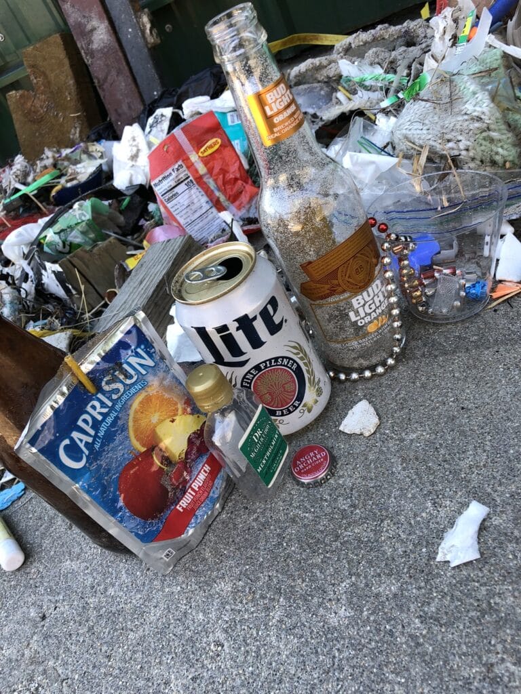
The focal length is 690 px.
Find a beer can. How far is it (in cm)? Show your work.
Pixel: (251, 331)
Opposite edges: (197, 256), (313, 418)
Size in pixels = √((313 - 197)² + (418 - 256)²) = 199 px
True size ≈ 12.2 cm
Depth = focal length · true size / size in pixels = 690 · 12.2 / 199 = 42.3 cm
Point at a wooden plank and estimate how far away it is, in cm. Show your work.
Pixel: (54, 97)
Opposite edges: (36, 157), (62, 34)
Size in pixels = √((62 - 36)² + (157 - 34)²) = 126 px
True size ≈ 20.3 cm
Depth = focal length · true size / size in pixels = 690 · 20.3 / 126 = 111.2 cm
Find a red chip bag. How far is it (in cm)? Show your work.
Pixel: (200, 177)
Opposite edges: (189, 122), (209, 238)
Size in pixels = √((209 - 189)² + (238 - 122)²) = 118 px
True size ≈ 12.0 cm
Depth = focal length · true size / size in pixels = 690 · 12.0 / 118 = 70.2 cm
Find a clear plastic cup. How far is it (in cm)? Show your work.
Pixel: (446, 238)
Opposite edges: (442, 172), (450, 322)
Size in pixels = √((450 - 442)² + (322 - 172)²) = 150 px
True size ≈ 10.8 cm
Depth = focal length · true size / size in pixels = 690 · 10.8 / 150 = 49.7 cm
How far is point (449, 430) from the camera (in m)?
0.421
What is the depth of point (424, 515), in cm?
39.0
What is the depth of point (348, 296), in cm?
43.7
